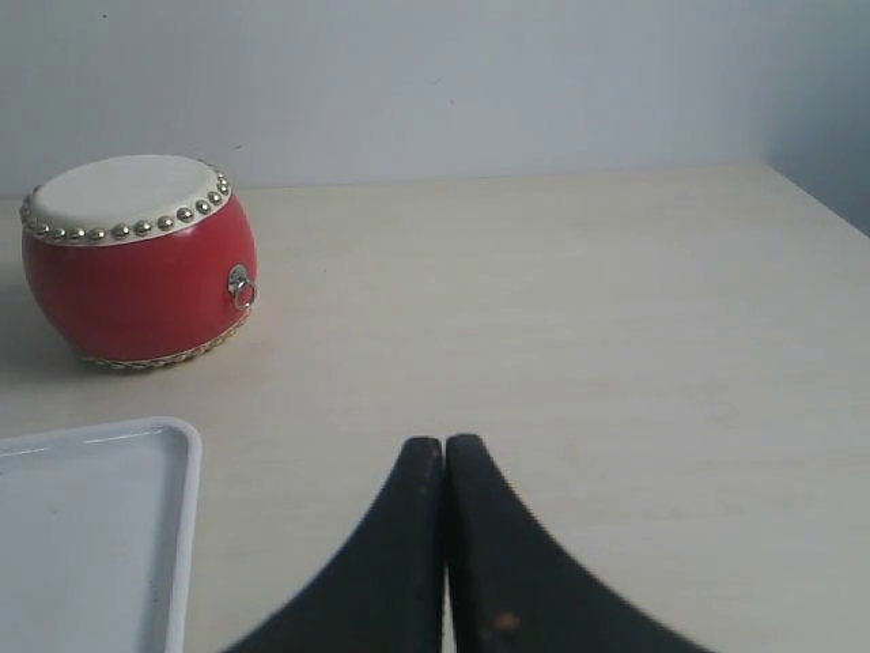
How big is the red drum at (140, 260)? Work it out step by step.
Physical span ≈ 14.4 cm
Edge pixels: (115, 158), (167, 365)
Span in the image = sqrt((167 - 115)^2 + (365 - 158)^2) = 213 px
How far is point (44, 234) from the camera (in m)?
0.383
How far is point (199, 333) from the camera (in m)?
0.429
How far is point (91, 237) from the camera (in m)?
0.378
